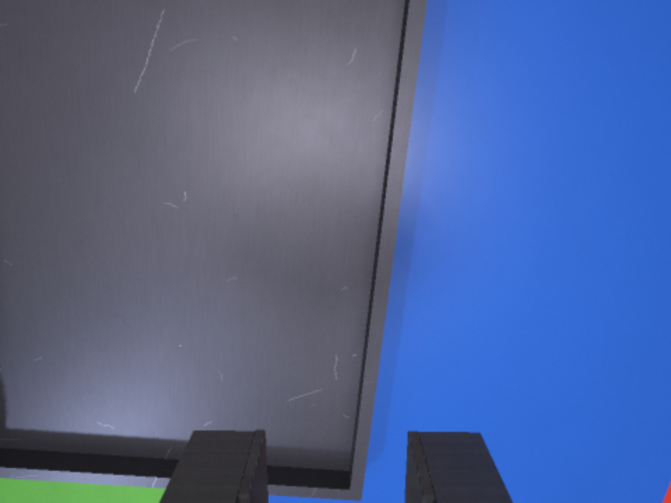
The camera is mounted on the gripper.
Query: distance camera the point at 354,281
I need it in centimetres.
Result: 20 centimetres
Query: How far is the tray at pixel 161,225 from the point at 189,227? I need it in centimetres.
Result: 1 centimetre
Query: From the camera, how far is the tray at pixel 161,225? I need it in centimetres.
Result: 19 centimetres
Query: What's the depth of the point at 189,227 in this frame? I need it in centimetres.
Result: 19 centimetres
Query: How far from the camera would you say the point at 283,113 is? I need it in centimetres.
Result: 18 centimetres
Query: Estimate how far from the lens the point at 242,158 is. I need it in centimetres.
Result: 19 centimetres
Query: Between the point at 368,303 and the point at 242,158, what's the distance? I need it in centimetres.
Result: 8 centimetres
